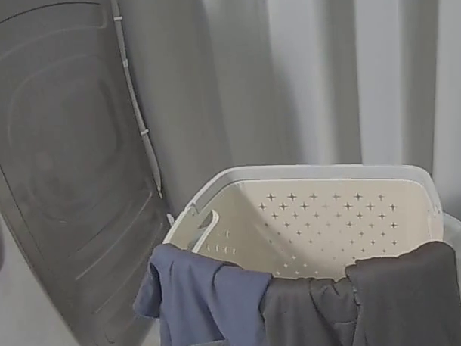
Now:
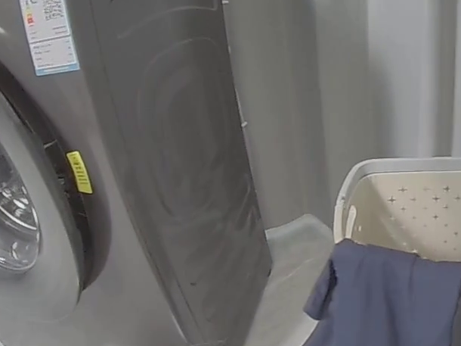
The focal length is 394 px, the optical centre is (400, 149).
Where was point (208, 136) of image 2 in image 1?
[94, 145]
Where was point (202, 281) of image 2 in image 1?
[85, 276]
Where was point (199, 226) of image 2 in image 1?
[82, 227]
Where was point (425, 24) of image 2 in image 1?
[314, 30]
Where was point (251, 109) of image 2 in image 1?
[162, 116]
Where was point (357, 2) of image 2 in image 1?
[255, 10]
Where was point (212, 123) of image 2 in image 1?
[100, 133]
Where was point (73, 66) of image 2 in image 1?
out of view
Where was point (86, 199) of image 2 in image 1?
out of view
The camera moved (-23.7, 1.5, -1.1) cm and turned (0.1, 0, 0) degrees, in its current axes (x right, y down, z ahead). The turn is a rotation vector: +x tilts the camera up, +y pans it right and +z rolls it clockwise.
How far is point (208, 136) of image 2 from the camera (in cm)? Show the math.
Same point in image 1: (94, 145)
Lens distortion: too large to triangulate
Estimated depth ≈ 62.1 cm
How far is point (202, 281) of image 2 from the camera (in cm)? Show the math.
Same point in image 1: (85, 276)
Lens distortion: too large to triangulate
Estimated depth ≈ 56.9 cm
